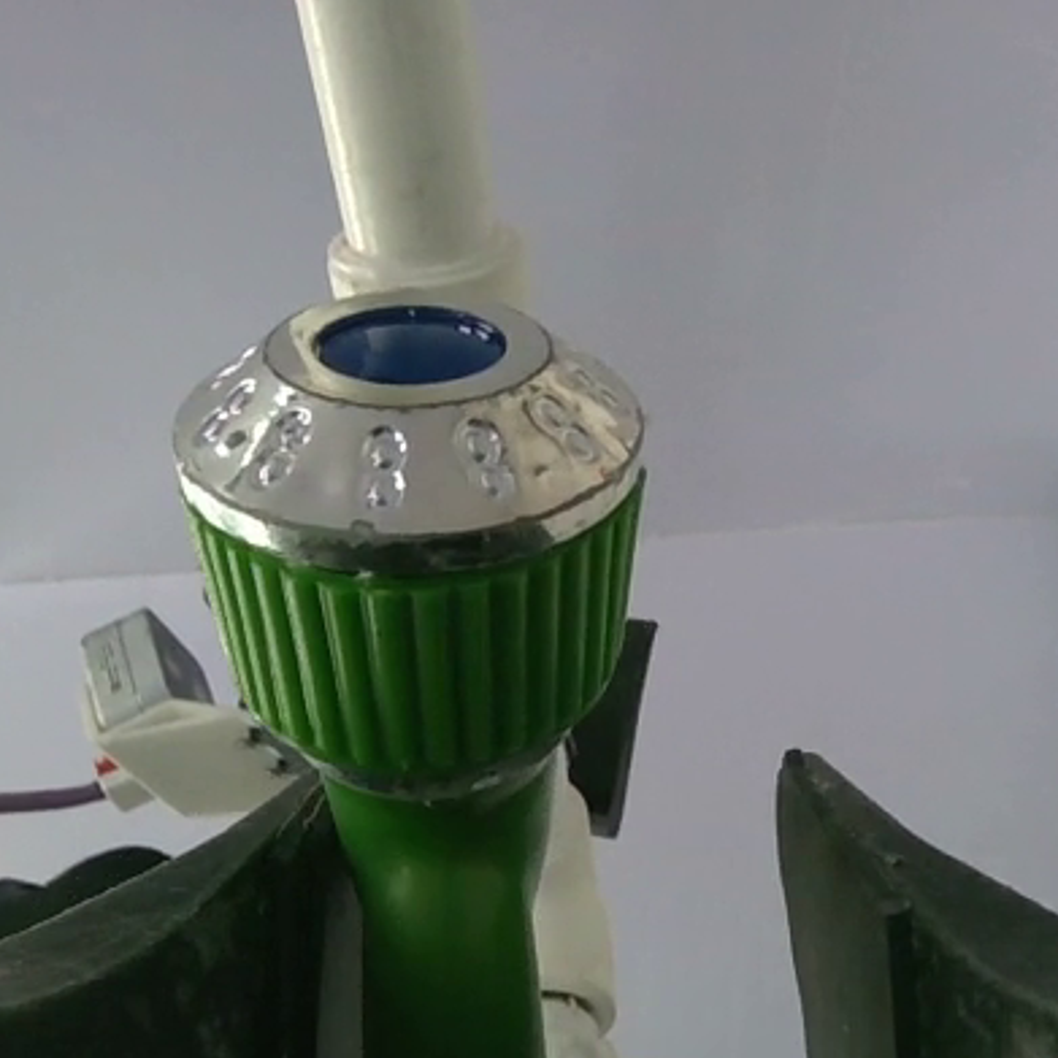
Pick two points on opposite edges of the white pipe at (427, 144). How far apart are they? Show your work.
Actual span ≈ 2.3 cm
Endpoints: (332, 157), (482, 137)
Span in the image = √((482 - 332)² + (157 - 137)²) = 151 px
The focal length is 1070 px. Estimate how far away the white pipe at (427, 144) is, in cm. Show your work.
Depth = focal length × actual span / span in the image = 1070 × 2.3 / 151 = 16.3 cm
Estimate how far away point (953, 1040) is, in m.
0.068
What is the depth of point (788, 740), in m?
0.771
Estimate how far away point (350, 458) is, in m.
0.086
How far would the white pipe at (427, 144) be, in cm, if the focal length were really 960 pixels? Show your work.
Depth = focal length × actual span / span in the image = 960 × 2.3 / 151 = 14.6 cm
